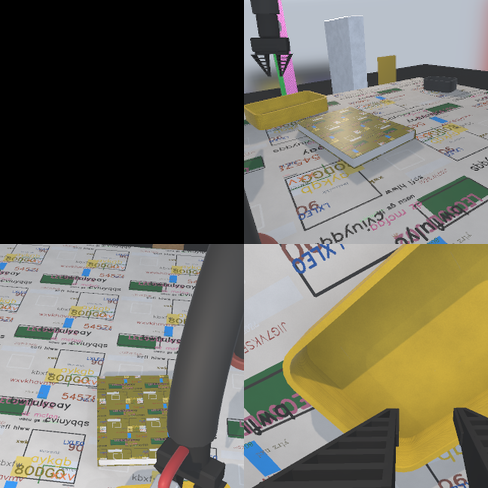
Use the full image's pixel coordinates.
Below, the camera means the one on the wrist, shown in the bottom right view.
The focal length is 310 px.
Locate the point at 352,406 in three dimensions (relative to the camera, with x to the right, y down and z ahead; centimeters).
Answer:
(-1.0, 3.3, 25.7)

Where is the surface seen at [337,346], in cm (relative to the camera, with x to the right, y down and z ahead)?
(-2.1, -1.5, 24.4)

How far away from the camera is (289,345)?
0.832 feet

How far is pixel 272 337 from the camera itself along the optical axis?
0.253 metres

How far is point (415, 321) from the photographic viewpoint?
0.737 feet

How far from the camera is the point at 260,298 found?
0.785ft

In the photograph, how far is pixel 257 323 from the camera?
24.9cm

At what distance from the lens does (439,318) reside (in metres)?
0.220

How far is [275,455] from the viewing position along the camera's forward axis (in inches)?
12.23

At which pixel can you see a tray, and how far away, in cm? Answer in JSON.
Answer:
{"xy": [464, 319], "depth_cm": 21.8}

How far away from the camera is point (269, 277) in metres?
0.230
